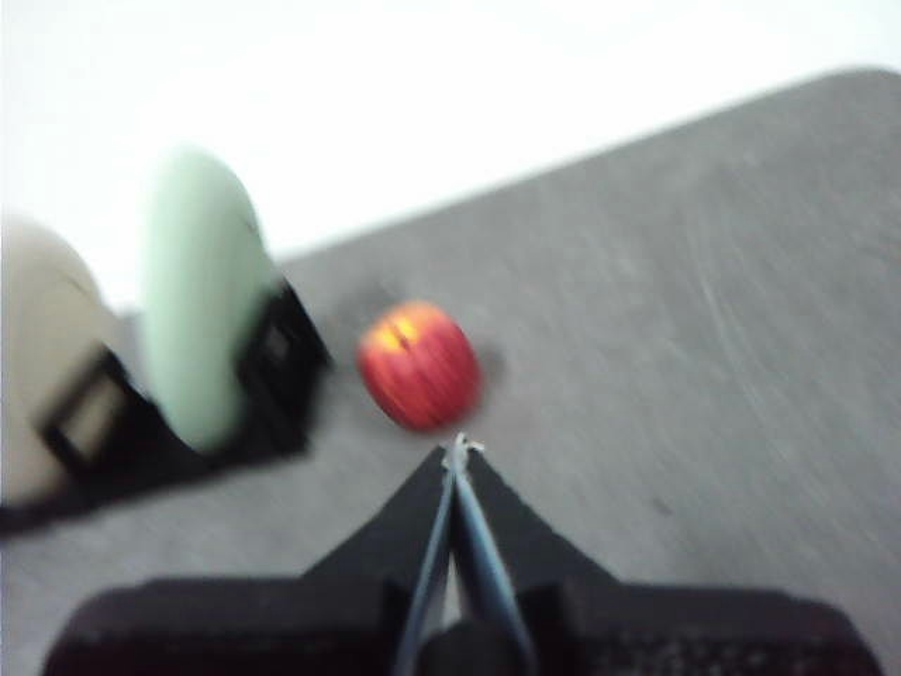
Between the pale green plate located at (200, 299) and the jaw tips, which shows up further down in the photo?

The jaw tips.

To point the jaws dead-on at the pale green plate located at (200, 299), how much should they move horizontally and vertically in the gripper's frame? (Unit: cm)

left 15.1 and down 4.2

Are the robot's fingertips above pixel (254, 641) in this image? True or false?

True.

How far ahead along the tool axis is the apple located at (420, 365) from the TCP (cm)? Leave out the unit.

23.0

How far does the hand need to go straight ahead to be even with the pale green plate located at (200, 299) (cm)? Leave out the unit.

23.9

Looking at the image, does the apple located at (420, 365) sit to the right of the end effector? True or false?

False.

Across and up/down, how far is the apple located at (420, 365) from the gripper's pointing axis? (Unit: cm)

left 2.4 and down 8.0

